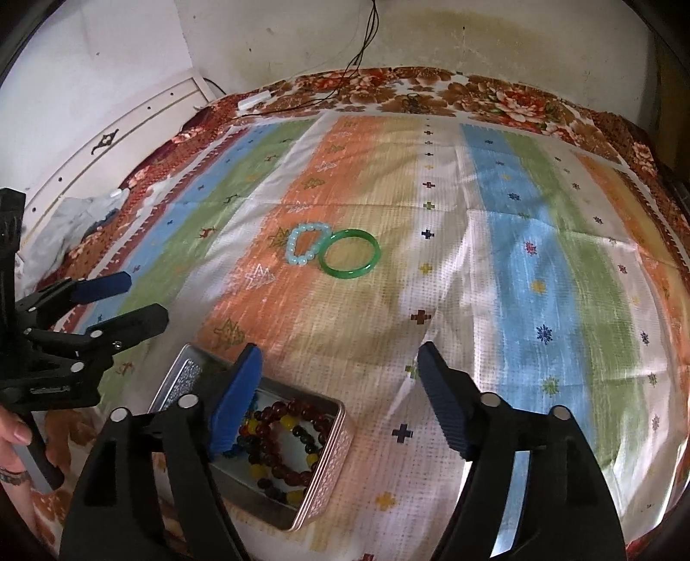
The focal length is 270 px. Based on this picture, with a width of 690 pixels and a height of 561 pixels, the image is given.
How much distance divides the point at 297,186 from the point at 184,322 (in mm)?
282

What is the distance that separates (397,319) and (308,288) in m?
0.102

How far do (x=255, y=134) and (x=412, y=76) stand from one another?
57.4 cm

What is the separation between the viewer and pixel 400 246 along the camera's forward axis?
305 mm

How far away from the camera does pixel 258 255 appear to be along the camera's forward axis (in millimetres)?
331

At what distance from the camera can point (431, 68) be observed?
0.671m

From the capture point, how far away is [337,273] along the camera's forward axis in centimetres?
29.4

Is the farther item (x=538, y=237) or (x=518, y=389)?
(x=538, y=237)

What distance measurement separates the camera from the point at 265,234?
1.167 feet

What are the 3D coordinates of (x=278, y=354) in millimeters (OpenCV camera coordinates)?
(-62, 68, 242)

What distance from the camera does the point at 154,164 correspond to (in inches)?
25.92

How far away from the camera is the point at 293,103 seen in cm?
75.3

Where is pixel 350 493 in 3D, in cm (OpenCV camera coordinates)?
(0.5, 15.6, 15.2)

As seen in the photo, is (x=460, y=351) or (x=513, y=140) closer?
(x=460, y=351)

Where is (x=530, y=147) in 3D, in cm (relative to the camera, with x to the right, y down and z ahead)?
(43.9, -31.8, 45.0)

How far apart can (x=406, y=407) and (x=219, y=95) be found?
1450mm

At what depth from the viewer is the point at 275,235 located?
35.3 centimetres

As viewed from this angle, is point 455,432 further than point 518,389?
No

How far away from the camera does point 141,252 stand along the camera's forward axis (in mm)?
386

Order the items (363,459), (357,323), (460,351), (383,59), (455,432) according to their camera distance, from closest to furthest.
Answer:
1. (455,432)
2. (363,459)
3. (460,351)
4. (357,323)
5. (383,59)

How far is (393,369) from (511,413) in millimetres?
156

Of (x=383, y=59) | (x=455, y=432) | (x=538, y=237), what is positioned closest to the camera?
(x=455, y=432)

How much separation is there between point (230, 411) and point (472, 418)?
2.88 inches
